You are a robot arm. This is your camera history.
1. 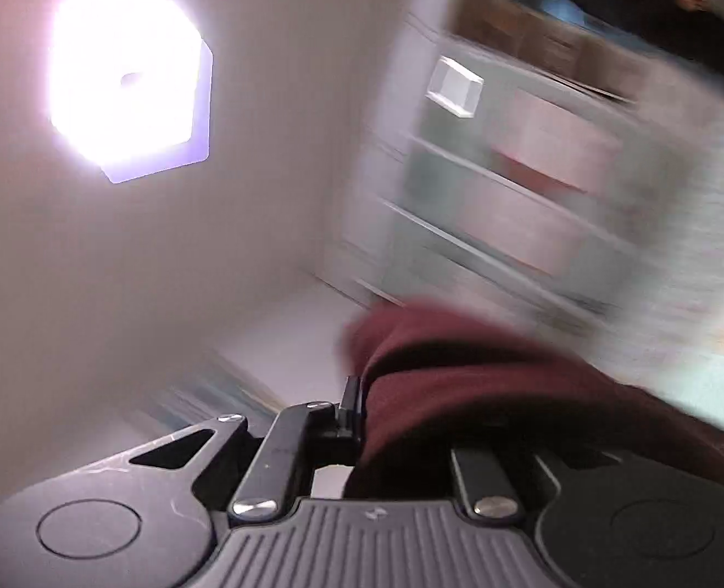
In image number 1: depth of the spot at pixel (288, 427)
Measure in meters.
0.09 m
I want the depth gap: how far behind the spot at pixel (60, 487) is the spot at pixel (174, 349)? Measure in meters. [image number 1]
2.37 m
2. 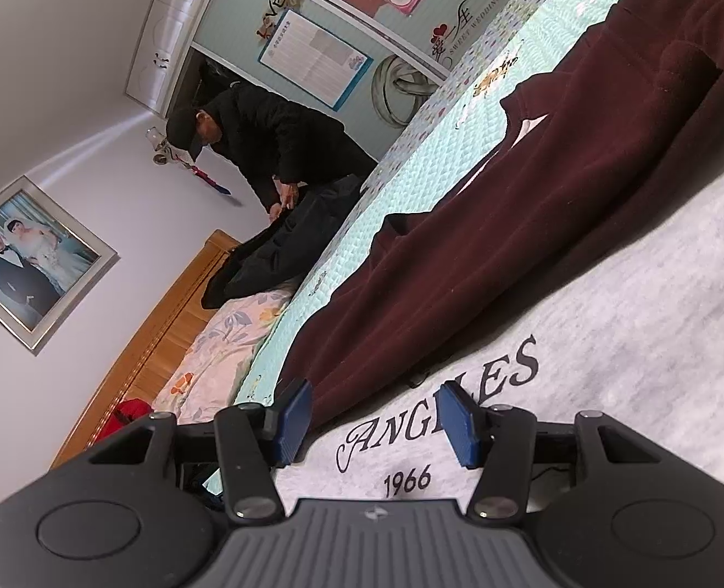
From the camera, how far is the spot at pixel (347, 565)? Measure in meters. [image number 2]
0.04 m
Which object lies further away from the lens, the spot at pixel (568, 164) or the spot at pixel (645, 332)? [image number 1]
the spot at pixel (568, 164)
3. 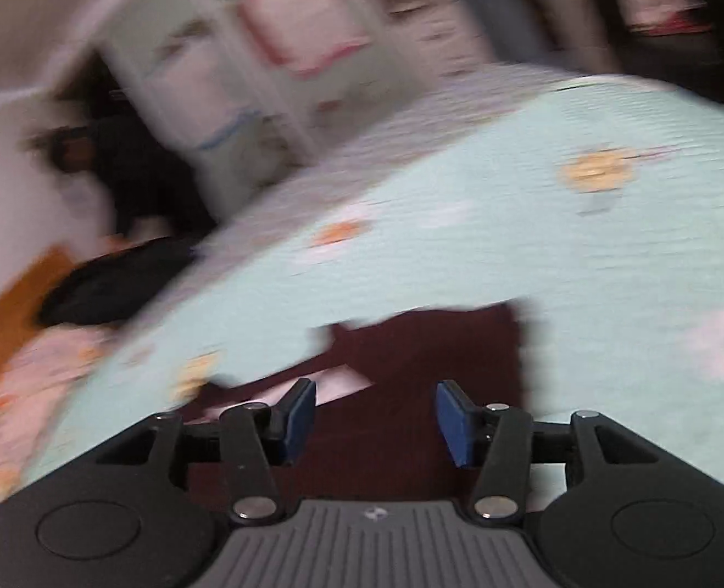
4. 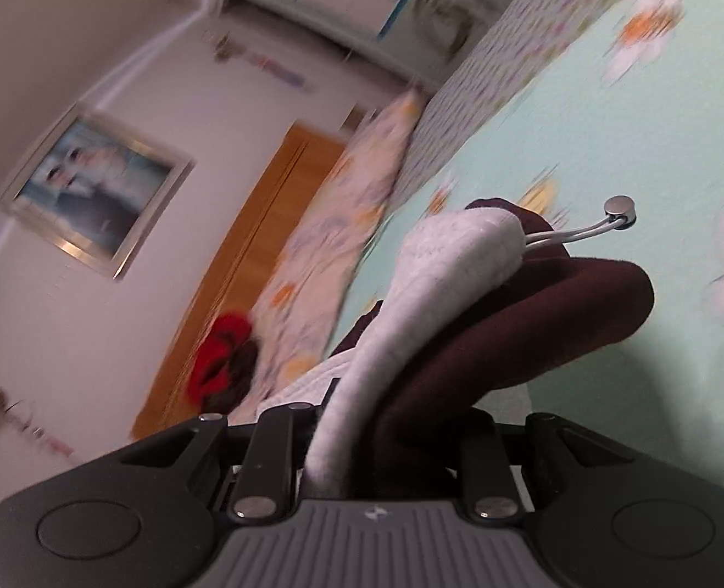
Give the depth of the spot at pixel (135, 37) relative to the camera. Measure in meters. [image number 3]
1.83 m
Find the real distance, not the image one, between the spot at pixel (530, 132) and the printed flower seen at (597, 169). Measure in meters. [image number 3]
0.14 m
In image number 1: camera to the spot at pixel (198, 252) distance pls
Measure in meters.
2.23 m
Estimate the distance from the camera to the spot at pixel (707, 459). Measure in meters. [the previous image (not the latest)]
0.11 m
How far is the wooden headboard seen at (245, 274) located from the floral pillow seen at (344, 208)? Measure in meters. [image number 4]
0.60 m
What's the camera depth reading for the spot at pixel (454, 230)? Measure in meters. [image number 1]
2.77 m
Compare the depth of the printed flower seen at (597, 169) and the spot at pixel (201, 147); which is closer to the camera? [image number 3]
the printed flower seen at (597, 169)
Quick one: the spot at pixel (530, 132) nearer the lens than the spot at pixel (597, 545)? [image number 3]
no
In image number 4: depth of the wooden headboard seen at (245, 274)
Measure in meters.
1.77 m
